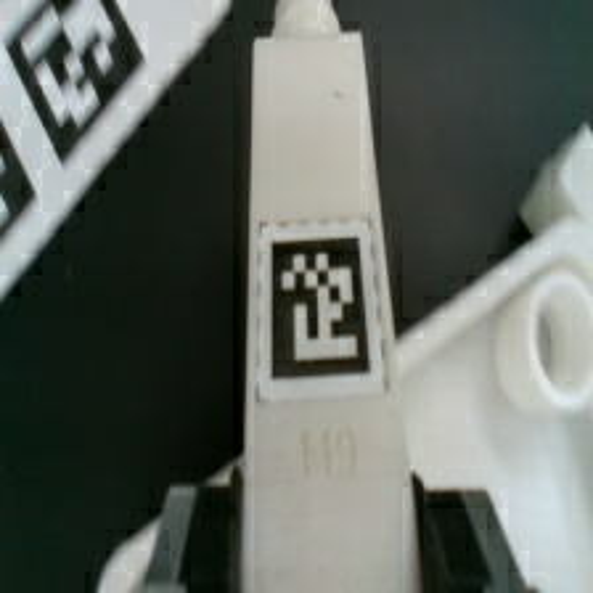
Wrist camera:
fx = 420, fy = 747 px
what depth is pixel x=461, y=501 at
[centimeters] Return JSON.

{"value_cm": 8.2}

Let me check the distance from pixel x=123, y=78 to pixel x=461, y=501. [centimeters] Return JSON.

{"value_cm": 18.5}

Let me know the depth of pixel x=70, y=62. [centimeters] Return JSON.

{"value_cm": 20.0}

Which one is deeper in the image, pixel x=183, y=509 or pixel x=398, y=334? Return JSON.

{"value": "pixel x=398, y=334"}

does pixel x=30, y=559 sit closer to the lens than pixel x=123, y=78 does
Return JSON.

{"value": true}

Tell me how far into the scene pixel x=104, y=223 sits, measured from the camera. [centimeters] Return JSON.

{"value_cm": 19.1}

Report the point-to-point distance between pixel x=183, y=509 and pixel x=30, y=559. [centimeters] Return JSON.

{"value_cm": 13.1}

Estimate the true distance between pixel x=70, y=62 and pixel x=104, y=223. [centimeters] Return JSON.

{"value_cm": 4.9}

